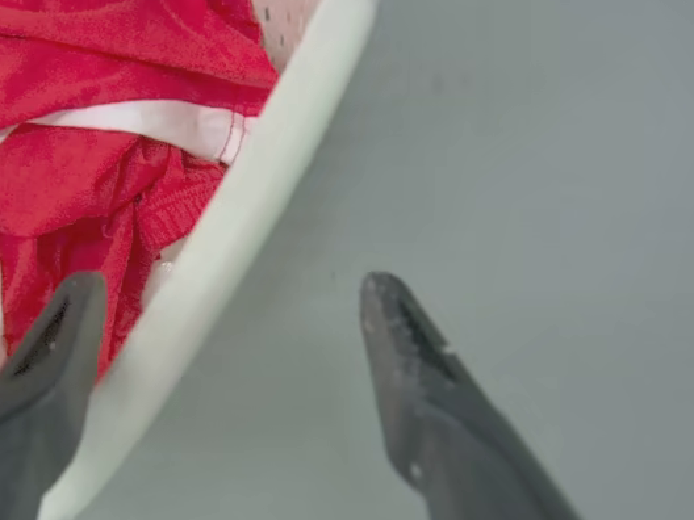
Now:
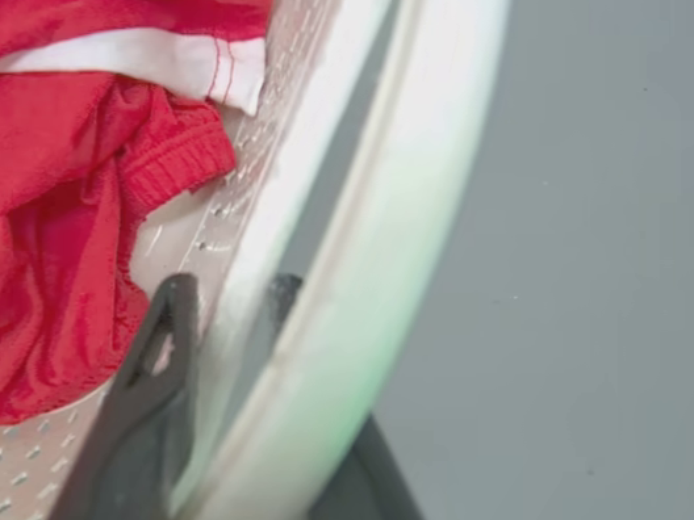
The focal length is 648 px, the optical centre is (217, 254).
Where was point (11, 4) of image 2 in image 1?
moved
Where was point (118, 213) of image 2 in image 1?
moved
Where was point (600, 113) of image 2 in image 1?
out of view
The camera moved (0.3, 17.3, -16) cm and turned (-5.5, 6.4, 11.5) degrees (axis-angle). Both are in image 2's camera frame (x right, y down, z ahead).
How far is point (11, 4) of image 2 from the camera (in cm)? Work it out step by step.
In image 1: it moved, so can't triangulate
Estimated depth: about 17.5 cm
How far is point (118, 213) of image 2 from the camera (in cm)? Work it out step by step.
In image 1: it moved, so can't triangulate
Estimated depth: about 19.6 cm
